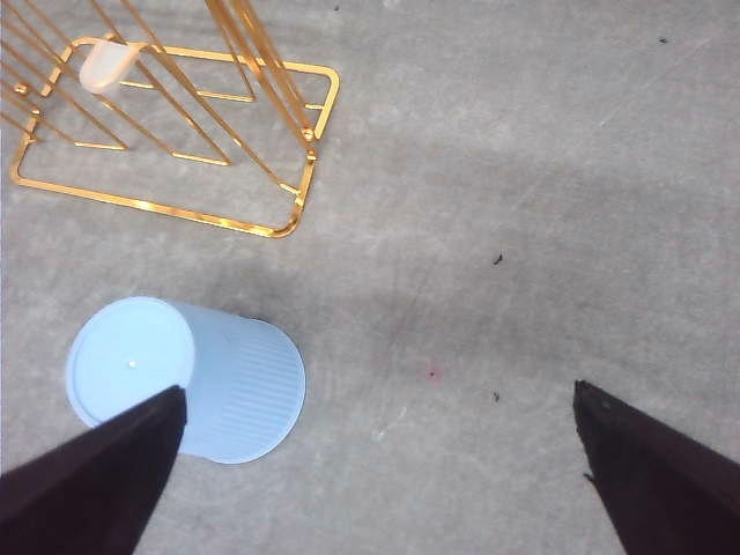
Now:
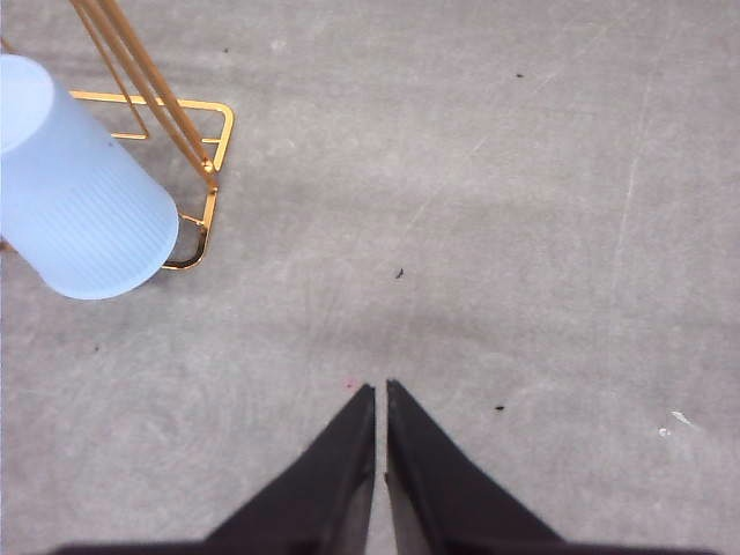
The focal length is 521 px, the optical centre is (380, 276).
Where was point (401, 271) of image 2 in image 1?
[500, 256]
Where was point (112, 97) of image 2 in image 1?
[222, 56]
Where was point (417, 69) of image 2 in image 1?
[542, 31]
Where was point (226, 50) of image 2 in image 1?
[336, 8]
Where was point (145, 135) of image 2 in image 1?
[250, 97]
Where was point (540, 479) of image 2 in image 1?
hidden
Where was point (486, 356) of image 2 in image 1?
[588, 361]
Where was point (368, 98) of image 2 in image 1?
[482, 63]
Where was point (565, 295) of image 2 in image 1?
[693, 302]
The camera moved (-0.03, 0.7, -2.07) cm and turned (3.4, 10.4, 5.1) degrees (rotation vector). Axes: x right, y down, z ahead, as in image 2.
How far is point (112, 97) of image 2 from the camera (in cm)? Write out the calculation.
Match in image 1: (222, 56)
Lens distortion: small
Without the rotation = (222, 56) rotated by (-3.4, -10.4, -5.1) degrees = (97, 96)
Shift in x = 97 - 112 = -15 px
Pixels from centre = 97 - 380 = -283 px
Depth = (focal length × move right - pixels from centre × move ahead) / shift = (521 × (-0.03) - (-283) × (-2.07)) / (-15) = (-15.63 - 585.81) / (-15) = -601.44 / (-15) = 40.1 cm
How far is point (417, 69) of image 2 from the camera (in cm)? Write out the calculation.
Match in image 1: (542, 31)
Lens distortion: small
Without the rotation = (542, 31) rotated by (-3.4, -10.4, -5.1) degrees = (421, 67)
Shift in x = 421 - 417 = 4 px, too small to triangulate
Estimated depth ≈ 39.9 cm
